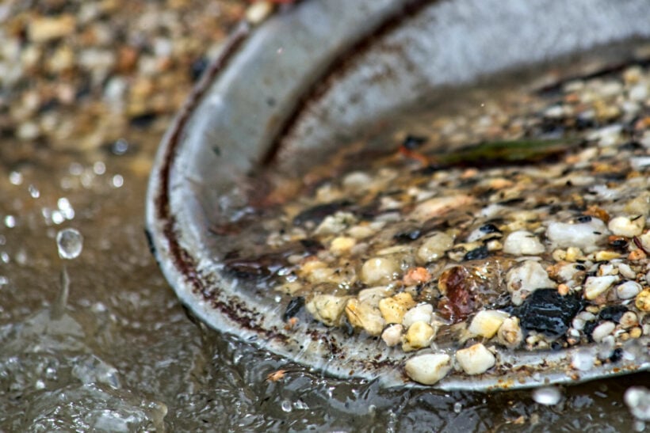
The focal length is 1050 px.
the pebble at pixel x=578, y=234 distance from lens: 23.5 centimeters
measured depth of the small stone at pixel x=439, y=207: 26.1 centimeters
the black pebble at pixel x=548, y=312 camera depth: 22.3 centimeters
